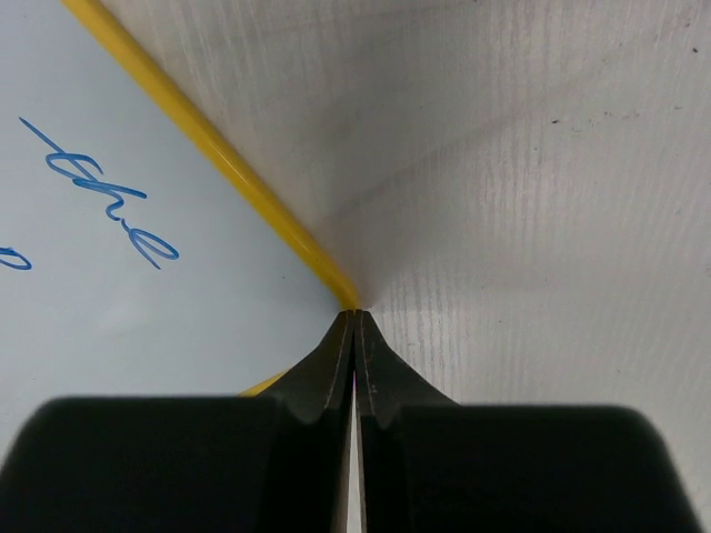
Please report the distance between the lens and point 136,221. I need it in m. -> 0.146 m
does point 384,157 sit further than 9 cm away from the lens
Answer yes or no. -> yes
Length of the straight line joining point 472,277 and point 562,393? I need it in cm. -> 6.4 cm
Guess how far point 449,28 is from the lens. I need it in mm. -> 104 mm
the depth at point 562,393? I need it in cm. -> 16.3 cm
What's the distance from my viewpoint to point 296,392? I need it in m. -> 0.081 m
